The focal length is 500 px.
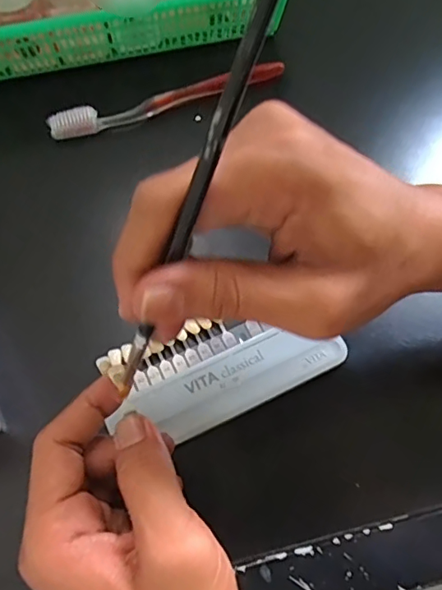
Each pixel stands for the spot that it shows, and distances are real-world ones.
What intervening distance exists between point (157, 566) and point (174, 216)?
0.128 meters

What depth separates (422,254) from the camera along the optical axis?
0.637 feet

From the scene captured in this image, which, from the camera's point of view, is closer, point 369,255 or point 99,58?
point 369,255

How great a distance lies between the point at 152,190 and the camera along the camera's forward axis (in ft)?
0.543

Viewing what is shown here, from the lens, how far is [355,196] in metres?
0.171

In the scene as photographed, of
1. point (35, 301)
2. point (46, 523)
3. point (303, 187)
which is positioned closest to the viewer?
point (303, 187)

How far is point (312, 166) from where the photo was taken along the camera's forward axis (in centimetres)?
16.3

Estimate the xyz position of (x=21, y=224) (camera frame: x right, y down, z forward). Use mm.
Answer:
(-195, -69, 491)

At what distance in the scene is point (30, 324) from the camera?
0.502 metres

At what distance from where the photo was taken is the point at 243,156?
6.45 inches

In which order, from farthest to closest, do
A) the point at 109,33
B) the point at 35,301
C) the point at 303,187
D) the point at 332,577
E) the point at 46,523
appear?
the point at 35,301 > the point at 109,33 > the point at 332,577 > the point at 46,523 > the point at 303,187

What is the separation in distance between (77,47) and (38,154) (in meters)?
0.118

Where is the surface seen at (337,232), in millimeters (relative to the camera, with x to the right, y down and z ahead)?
(40, -21, 172)

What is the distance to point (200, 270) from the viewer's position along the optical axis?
17.3 cm

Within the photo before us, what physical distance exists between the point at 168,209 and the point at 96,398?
0.386ft

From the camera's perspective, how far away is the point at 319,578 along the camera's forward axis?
260 millimetres

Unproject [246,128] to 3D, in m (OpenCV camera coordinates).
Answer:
(0.009, -0.060, 0.182)

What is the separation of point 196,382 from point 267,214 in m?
0.155

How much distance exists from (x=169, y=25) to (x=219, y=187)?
0.293m

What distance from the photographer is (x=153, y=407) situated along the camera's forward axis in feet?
0.972

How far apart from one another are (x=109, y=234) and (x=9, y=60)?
18.3cm

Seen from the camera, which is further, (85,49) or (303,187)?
(85,49)

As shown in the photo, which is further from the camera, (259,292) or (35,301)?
(35,301)
